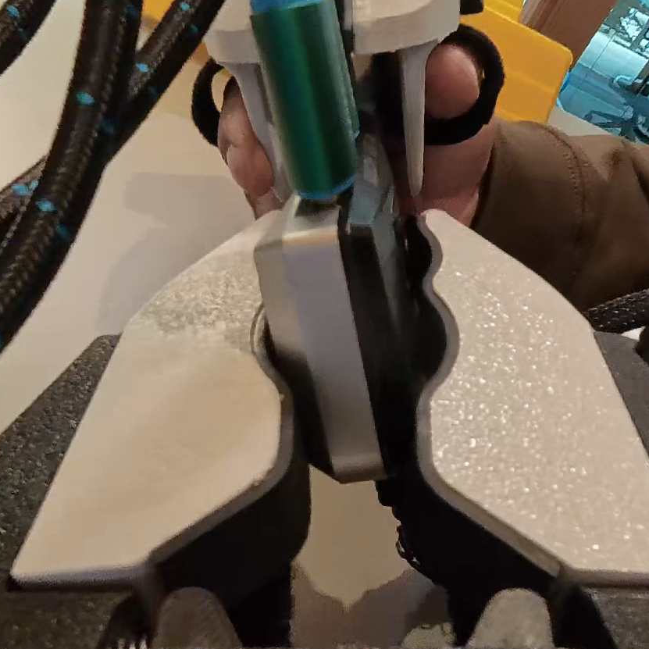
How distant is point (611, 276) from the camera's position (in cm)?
32.0

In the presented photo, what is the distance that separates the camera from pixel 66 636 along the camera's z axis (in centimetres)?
6.2

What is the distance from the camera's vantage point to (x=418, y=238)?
0.391ft

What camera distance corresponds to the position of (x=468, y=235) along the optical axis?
116 millimetres

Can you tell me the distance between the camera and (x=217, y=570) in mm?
71

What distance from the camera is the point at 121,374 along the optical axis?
8.9cm
